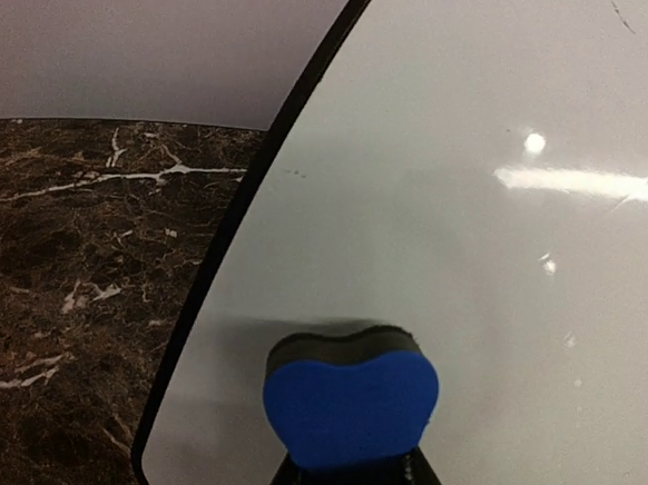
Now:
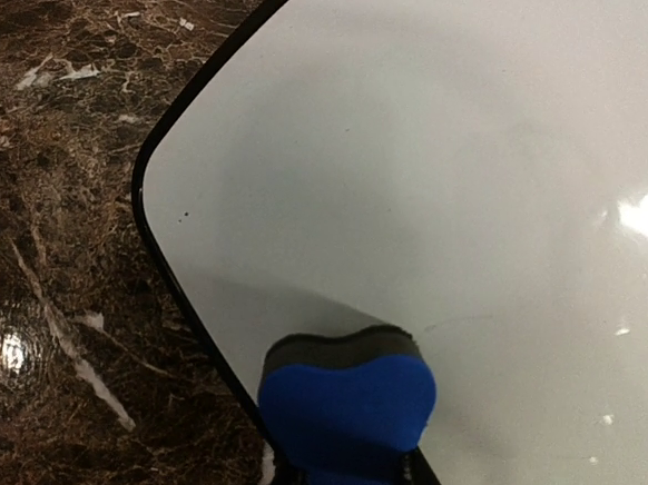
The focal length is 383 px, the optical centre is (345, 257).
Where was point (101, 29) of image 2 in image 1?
[109, 251]
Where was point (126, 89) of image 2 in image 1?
[146, 299]
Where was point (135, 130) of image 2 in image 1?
[163, 330]
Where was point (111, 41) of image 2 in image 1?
[120, 261]
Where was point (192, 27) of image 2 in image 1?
[175, 234]
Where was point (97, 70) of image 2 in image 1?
[119, 288]
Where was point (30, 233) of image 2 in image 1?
[113, 418]
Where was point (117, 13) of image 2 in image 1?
[116, 234]
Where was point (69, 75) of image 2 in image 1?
[99, 295]
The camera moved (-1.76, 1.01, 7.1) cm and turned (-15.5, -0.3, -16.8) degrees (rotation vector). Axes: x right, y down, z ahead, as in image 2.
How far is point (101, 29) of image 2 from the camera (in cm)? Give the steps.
In image 1: (109, 251)
Lens distortion: too large to triangulate
Depth ~ 15.6 cm
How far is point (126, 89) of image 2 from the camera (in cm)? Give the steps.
In image 1: (146, 299)
Lens distortion: too large to triangulate
Depth ~ 15.4 cm
